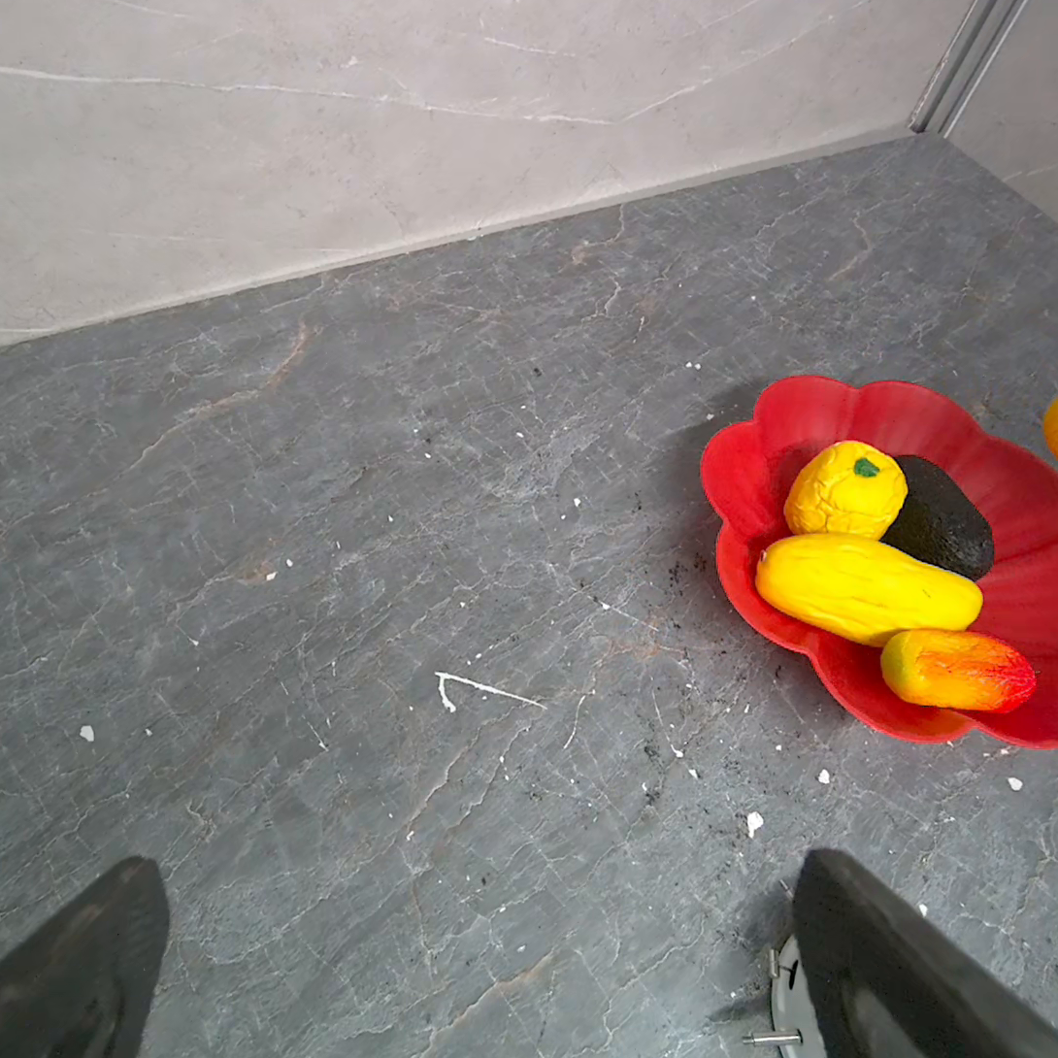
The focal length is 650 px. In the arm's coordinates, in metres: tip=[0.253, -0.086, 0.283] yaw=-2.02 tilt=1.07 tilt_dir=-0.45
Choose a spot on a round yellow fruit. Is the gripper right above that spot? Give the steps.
Round yellow fruit: pixel (848, 491)
Where the gripper would land: (470, 983)
Offset right in the picture ≈ 0.238 m
Offset up in the picture ≈ 0.241 m
Picture right, in the arm's axes = (cos(yaw), sin(yaw)) = (cos(-2.02), sin(-2.02)) = (-0.434, -0.901)
Picture up, in the arm's axes = (-sin(yaw), cos(yaw)) = (0.901, -0.434)
Move = offset right * picture right + offset up * picture up = 0.238 * (-0.434, -0.901) + 0.241 * (0.901, -0.434) = (0.114, -0.319) m
Goal = tip + move = (0.253, -0.086) + (0.114, -0.319) = (0.367, -0.405) m
Length of the move = sqrt(0.114^2 + (-0.319)^2) = 0.339 m
Lined up (within 0.02 m)? 0.339 >= 0.02, so no
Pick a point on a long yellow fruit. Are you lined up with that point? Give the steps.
Long yellow fruit: pixel (848, 584)
Where the gripper would land: (470, 983)
Offset right in the picture ≈ 0.226 m
Offset up in the picture ≈ 0.185 m
Picture right, in the arm's axes = (cos(yaw), sin(yaw)) = (cos(-2.02), sin(-2.02)) = (-0.434, -0.901)
Picture up, in the arm's axes = (-sin(yaw), cos(yaw)) = (0.901, -0.434)
Move = offset right * picture right + offset up * picture up = 0.226 * (-0.434, -0.901) + 0.185 * (0.901, -0.434) = (0.069, -0.284) m
Goal = tip + move = (0.253, -0.086) + (0.069, -0.284) = (0.322, -0.370) m
Length of the move = sqrt(0.069^2 + (-0.284)^2) = 0.292 m
Lined up (within 0.02 m)? 0.292 >= 0.02, so no
